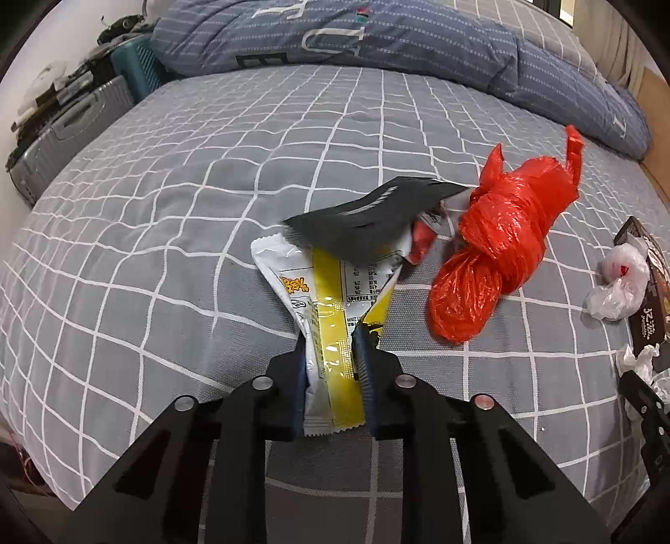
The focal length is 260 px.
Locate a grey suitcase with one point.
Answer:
[66,134]

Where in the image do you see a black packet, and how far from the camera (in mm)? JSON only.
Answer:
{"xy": [368, 213], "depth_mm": 143}

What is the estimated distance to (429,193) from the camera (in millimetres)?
157

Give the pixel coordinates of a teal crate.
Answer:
(138,71)

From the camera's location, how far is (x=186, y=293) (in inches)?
5.18

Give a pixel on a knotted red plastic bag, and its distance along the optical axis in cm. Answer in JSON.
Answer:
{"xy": [498, 247], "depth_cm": 10.3}

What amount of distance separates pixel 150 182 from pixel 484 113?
0.527 metres

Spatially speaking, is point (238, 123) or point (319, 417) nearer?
point (319, 417)

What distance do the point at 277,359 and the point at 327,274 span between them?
49mm

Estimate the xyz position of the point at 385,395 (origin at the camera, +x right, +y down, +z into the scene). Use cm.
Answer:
(1.6, 3.7, 7.2)

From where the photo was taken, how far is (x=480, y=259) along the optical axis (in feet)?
0.361

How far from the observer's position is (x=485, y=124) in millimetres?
306

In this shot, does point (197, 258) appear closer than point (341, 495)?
No

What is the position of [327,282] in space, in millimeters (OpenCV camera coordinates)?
(-2, 4, 123)

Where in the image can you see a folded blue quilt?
(377,38)

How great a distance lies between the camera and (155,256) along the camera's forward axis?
0.149 meters

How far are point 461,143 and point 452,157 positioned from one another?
0.178 feet

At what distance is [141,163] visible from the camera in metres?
0.234

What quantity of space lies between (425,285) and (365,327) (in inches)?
1.91

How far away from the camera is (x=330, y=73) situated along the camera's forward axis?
442mm

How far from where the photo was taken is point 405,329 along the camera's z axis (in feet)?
0.408

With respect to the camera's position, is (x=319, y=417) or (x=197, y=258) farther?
(x=197, y=258)
